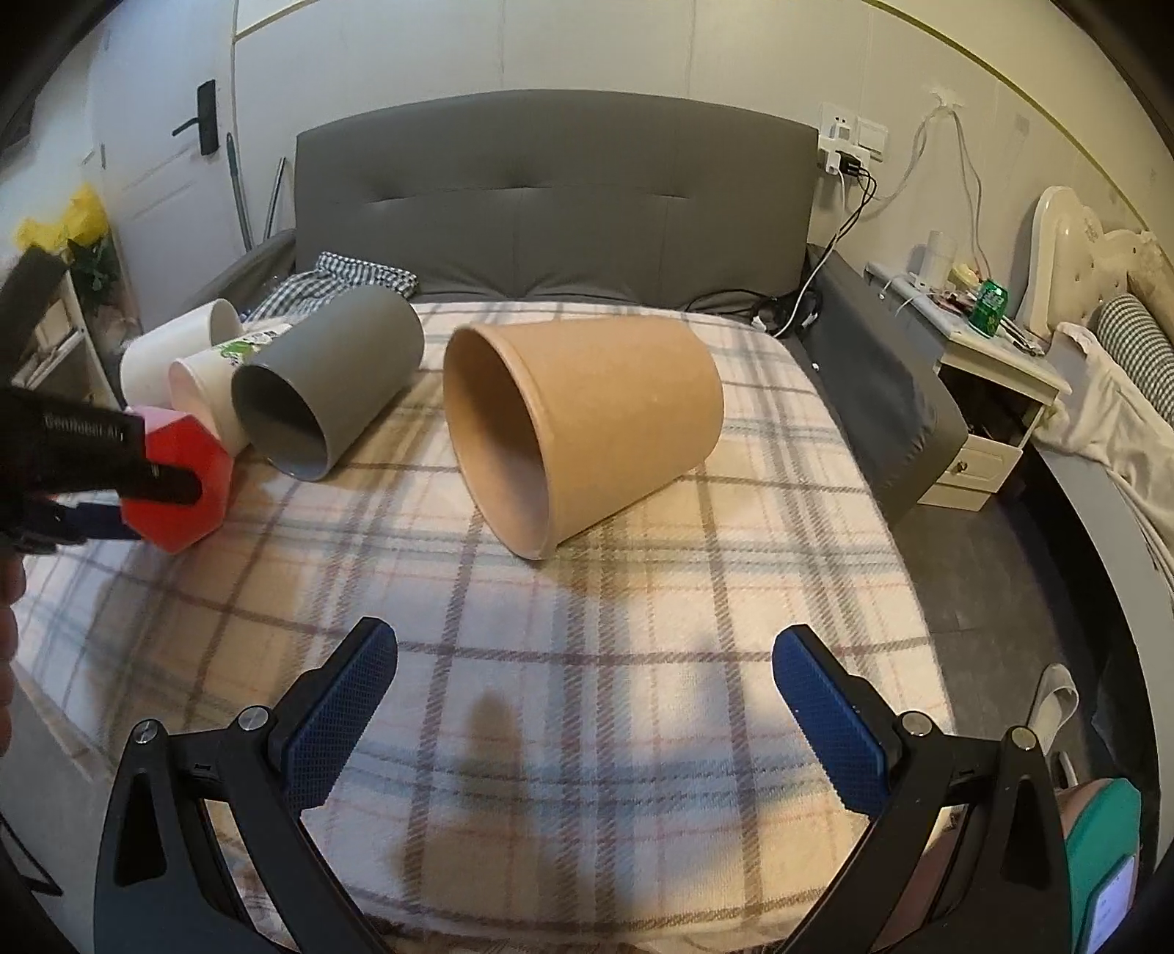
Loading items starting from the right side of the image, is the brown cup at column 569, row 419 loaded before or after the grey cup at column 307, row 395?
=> before
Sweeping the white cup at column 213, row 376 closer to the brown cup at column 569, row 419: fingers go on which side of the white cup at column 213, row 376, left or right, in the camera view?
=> left
